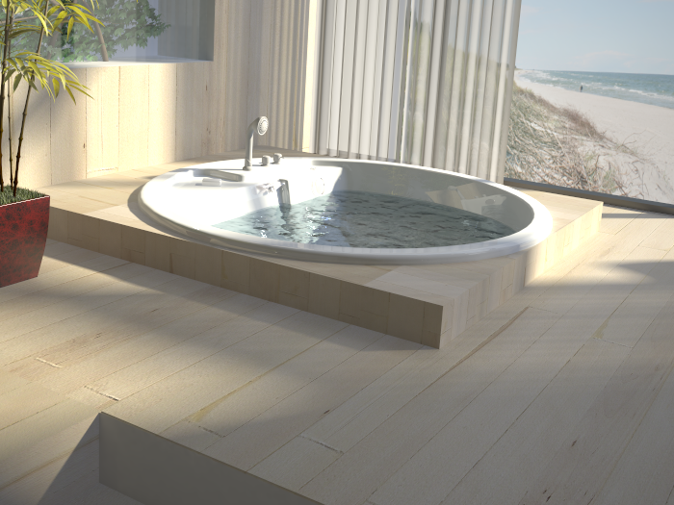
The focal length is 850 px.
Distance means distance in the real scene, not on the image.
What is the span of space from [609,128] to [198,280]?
12143 millimetres

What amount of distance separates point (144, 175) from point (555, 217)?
67.8 inches

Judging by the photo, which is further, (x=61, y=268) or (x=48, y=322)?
(x=61, y=268)

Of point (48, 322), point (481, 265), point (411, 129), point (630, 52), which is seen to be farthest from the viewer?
point (630, 52)

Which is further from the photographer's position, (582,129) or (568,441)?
(582,129)

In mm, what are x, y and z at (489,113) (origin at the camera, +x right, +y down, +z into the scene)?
(778, -711, 4314)

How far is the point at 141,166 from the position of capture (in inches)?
150

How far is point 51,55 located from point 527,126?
11463mm

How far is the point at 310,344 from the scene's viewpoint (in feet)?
7.65

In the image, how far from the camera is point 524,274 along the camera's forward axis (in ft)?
9.50

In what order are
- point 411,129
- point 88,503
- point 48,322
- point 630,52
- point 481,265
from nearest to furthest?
point 88,503 < point 48,322 < point 481,265 < point 411,129 < point 630,52

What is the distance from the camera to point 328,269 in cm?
256

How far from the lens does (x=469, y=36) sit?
4.23 meters

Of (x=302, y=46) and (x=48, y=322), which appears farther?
(x=302, y=46)

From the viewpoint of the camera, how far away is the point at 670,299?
9.44 ft

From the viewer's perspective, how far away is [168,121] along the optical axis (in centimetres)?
389

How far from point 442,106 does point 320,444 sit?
291 centimetres

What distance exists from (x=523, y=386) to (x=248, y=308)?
0.84m

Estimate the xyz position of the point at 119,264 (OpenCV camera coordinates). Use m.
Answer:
(-0.74, 0.04, 2.89)

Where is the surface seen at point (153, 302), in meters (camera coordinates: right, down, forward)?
(-0.55, 0.15, 2.56)

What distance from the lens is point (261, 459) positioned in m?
1.76

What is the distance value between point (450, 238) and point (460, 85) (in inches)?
51.3

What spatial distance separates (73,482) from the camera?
1.88 m
